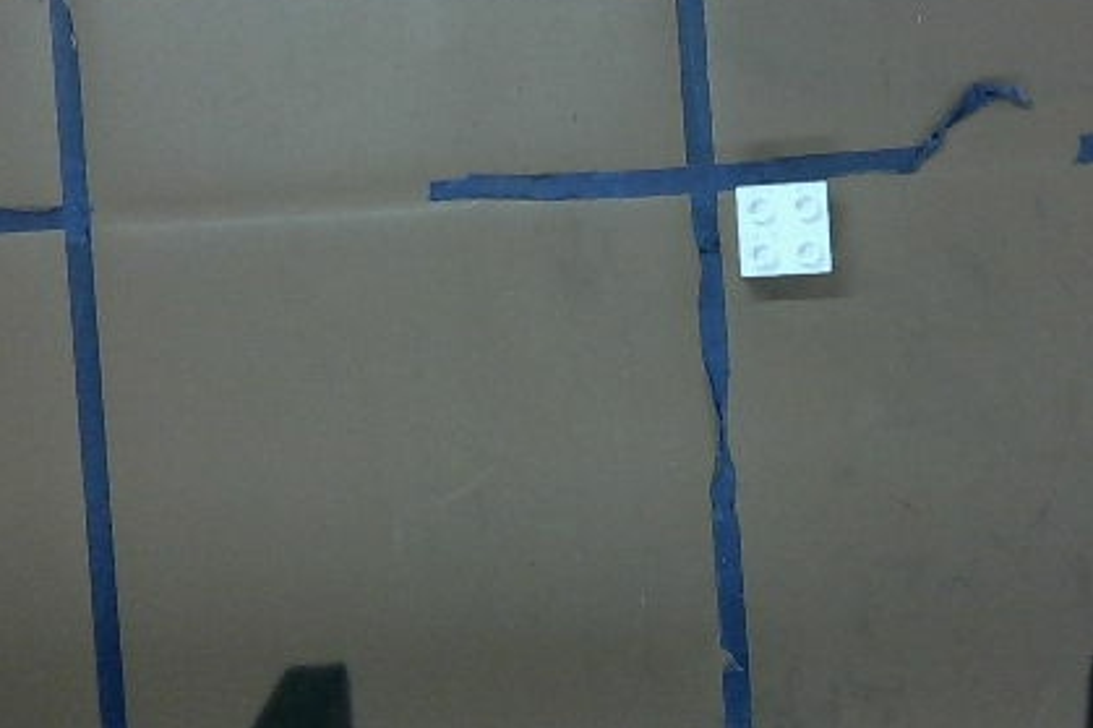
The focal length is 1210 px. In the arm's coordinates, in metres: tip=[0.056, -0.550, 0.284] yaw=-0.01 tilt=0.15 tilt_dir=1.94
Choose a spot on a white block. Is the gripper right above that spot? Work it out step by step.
White block: pixel (783, 215)
Going straight down, the gripper lands at: (706, 433)
Offset right in the picture ~ 0.028 m
Offset up in the picture ~ 0.078 m
Picture right, in the arm's axes = (cos(yaw), sin(yaw)) = (cos(-0.01), sin(-0.01)) = (1.000, -0.010)
Picture up, in the arm's axes = (-sin(yaw), cos(yaw)) = (0.010, 1.000)
Move = offset right * picture right + offset up * picture up = 0.028 * (1.000, -0.010) + 0.078 * (0.010, 1.000) = (0.029, 0.078) m
Target = tip + move = (0.056, -0.550) + (0.029, 0.078) = (0.085, -0.472) m
Distance to move = sqrt(0.029**2 + 0.078**2) = 0.083 m
Lined up (within 0.02 m)? 0.083 >= 0.02, so no
